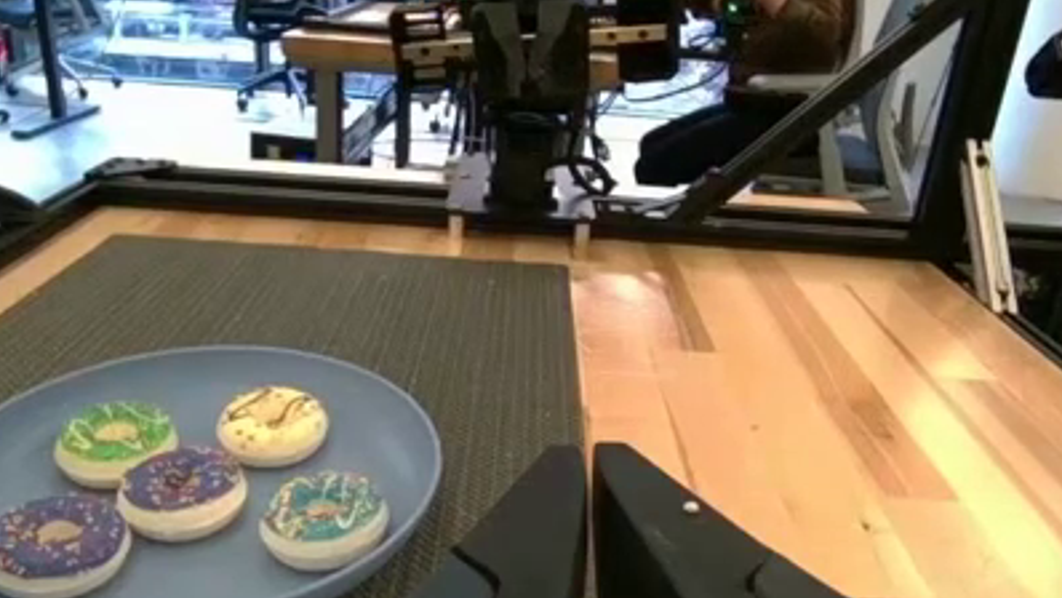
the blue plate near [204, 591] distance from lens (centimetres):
32.8
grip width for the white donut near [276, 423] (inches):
1.9
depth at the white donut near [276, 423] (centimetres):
40.2
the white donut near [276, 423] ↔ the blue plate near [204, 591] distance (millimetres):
94
